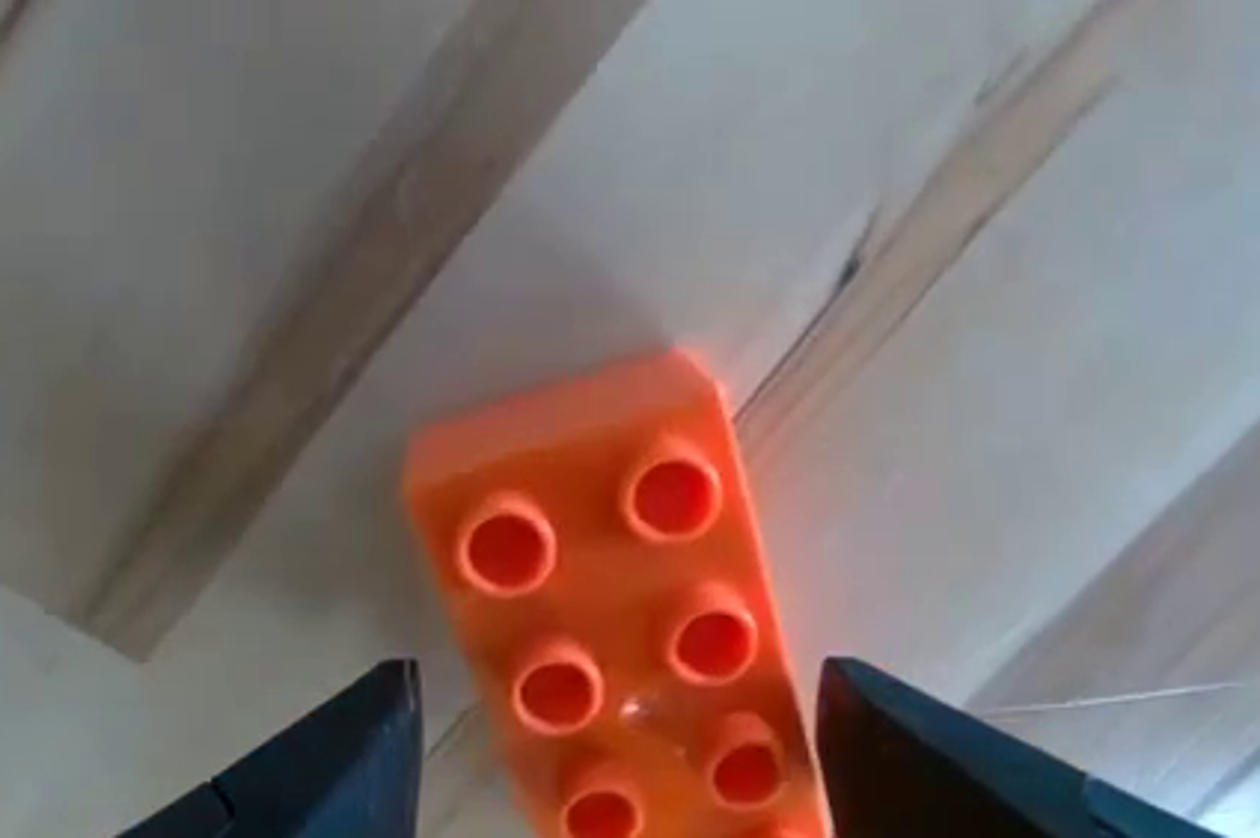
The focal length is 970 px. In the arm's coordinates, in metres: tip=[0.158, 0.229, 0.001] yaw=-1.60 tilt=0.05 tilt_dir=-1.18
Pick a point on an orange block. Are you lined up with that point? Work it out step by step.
Orange block: at (628, 696)
Spot straight below the gripper: (633, 697)
Offset right in the picture ≈ -0.002 m
Offset up in the picture ≈ 0.004 m
Picture right, in the arm's axes = (cos(yaw), sin(yaw)) = (cos(-1.60), sin(-1.60)) = (-0.029, -1.000)
Picture up, in the arm's axes = (-sin(yaw), cos(yaw)) = (1.000, -0.029)
Move = offset right * picture right + offset up * picture up = -0.002 * (-0.029, -1.000) + 0.004 * (1.000, -0.029) = (0.004, 0.002) m
Goal = tip + move = (0.158, 0.229) + (0.004, 0.002) = (0.162, 0.231) m
Distance to move = sqrt(0.004^2 + 0.002^2) = 0.004 m
Lined up (within 0.02 m)? 0.004 < 0.02, so yes
